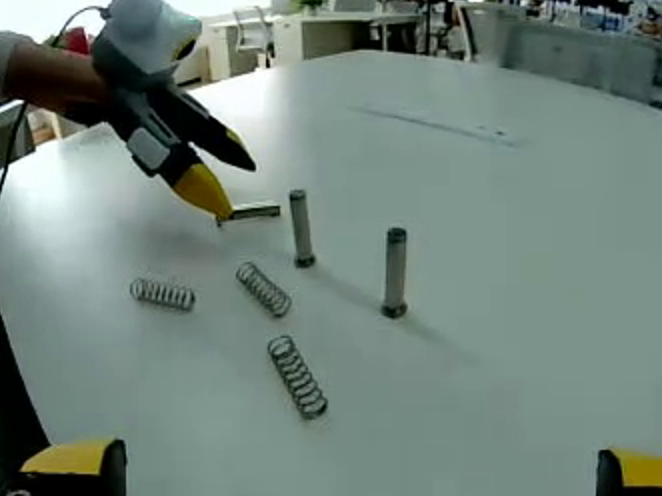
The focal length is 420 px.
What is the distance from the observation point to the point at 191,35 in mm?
289

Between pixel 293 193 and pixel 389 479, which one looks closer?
pixel 389 479

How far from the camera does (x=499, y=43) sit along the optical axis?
106.1cm

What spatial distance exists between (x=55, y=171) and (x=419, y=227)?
54.9 centimetres

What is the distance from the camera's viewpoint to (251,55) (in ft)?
13.63

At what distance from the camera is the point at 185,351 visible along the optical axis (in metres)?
0.25

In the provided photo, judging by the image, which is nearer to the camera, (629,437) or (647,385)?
(629,437)

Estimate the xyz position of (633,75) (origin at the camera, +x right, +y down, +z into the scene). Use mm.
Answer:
(746, -434, 795)

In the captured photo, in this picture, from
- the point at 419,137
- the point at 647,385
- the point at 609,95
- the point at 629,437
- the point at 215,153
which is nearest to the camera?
the point at 629,437

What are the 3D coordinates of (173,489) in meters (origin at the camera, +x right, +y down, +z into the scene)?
(-0.076, 0.114, 0.169)

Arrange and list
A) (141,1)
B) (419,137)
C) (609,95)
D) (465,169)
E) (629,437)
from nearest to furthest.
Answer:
(629,437) < (141,1) < (465,169) < (419,137) < (609,95)

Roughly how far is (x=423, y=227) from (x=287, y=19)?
3.84 metres

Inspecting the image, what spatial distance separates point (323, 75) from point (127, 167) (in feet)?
1.88

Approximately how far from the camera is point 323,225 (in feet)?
1.19

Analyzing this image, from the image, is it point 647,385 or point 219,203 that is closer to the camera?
point 647,385

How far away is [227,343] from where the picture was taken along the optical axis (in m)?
0.25

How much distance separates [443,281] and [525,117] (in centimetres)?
47.6

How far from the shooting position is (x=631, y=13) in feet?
12.82

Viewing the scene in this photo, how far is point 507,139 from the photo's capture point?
0.53 meters

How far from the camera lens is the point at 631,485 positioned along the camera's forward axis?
0.07 meters

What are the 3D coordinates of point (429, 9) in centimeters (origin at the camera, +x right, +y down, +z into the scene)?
(85.4, -213.6, 328.5)

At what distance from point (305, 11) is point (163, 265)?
13.918ft

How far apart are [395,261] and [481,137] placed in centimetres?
36.9
